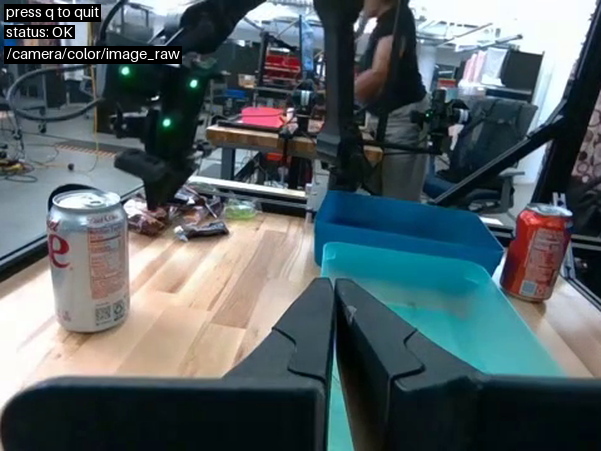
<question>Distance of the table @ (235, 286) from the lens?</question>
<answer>0.494 metres</answer>
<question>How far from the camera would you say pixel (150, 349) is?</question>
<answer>0.369 metres</answer>
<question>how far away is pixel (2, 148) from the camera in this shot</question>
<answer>4.133 metres</answer>
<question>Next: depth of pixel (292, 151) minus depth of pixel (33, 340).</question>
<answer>1.470 metres</answer>
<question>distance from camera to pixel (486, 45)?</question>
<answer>4.006 metres</answer>
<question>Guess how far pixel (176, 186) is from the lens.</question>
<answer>0.555 metres</answer>
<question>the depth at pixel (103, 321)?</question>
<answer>0.372 metres</answer>
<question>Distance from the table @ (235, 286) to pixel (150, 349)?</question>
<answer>0.143 metres</answer>
